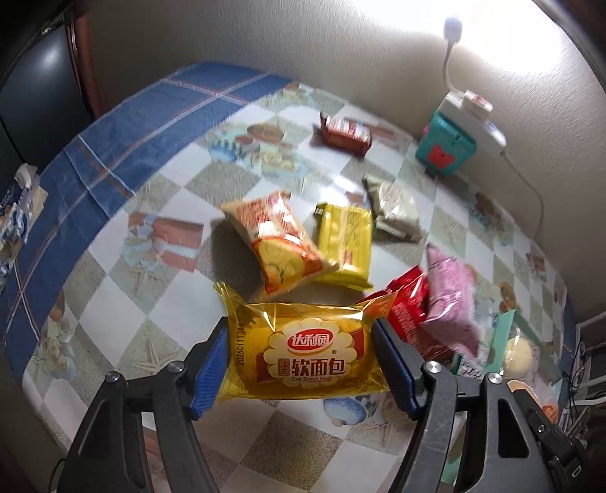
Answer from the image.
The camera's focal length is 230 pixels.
Question: What's the camera depth reading for the small red packet at (345,133) (cm)?
Answer: 26.6 centimeters

Question: By how much does the camera's distance to the spot at pixel (338,151) exceed its distance to the spot at pixel (202,400) (cm)?
Answer: 21.7 centimeters

Question: Of the spot at pixel (349,114) and the yellow soft-bread packet at (307,353), which lies nearer to the camera?
Answer: the yellow soft-bread packet at (307,353)

Question: How far does the beige packet at (394,209) lie from the point of view of this shot (cm)?
Answer: 23.2 centimeters

Question: Depth reading at the pink packet at (451,303) (cm)?
Answer: 14.2 centimeters

Question: how far apart the small red packet at (345,133) and the spot at pixel (202,400)
(in cm)
Answer: 30.6 centimeters

